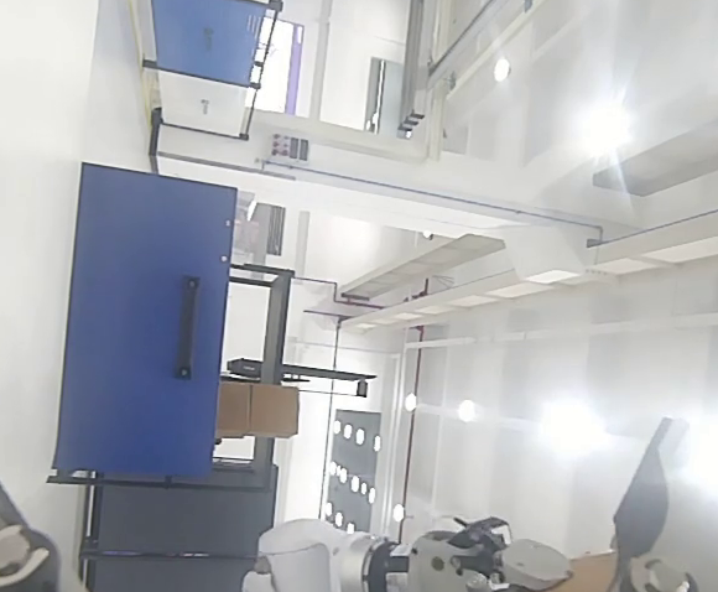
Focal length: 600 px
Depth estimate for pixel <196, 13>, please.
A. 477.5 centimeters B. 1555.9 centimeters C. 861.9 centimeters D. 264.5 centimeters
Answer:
A. 477.5 centimeters
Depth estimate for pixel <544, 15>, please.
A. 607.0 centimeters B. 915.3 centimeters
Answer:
A. 607.0 centimeters
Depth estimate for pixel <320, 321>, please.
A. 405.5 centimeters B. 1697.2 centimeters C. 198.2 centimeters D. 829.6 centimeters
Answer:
D. 829.6 centimeters
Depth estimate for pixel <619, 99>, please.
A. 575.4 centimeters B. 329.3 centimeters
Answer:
A. 575.4 centimeters
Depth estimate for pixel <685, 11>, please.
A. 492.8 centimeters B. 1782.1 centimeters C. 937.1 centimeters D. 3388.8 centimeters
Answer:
A. 492.8 centimeters
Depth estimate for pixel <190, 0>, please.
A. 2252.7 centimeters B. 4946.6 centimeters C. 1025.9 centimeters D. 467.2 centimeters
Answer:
D. 467.2 centimeters
